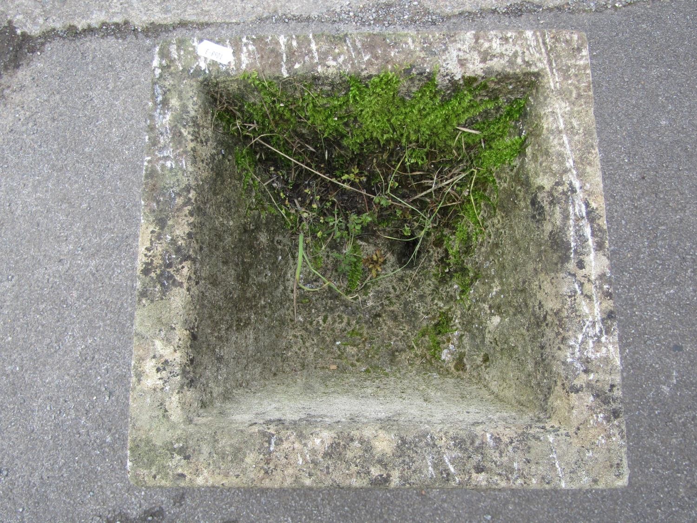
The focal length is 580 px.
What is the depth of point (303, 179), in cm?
70.3
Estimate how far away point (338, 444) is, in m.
0.520
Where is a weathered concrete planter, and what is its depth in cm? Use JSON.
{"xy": [387, 415], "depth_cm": 56.5}
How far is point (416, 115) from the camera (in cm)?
60.4
